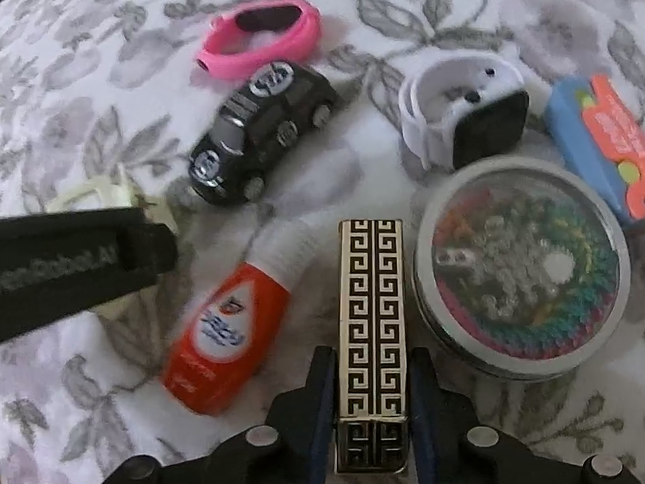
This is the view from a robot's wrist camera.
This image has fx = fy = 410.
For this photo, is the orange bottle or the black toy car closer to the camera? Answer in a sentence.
Between the orange bottle and the black toy car, the one more in the foreground is the orange bottle.

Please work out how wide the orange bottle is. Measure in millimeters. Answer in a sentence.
The orange bottle is roughly 25mm across.

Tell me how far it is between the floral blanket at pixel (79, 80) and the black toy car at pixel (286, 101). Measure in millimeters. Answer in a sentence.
The distance of the floral blanket at pixel (79, 80) from the black toy car at pixel (286, 101) is about 185mm.

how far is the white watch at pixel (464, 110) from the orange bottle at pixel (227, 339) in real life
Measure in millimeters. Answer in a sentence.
The 3D distance between the orange bottle at pixel (227, 339) and the white watch at pixel (464, 110) comes to 111mm.

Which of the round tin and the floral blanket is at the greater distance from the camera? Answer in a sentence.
Depth comparison of the round tin and the floral blanket: the farther is the floral blanket.

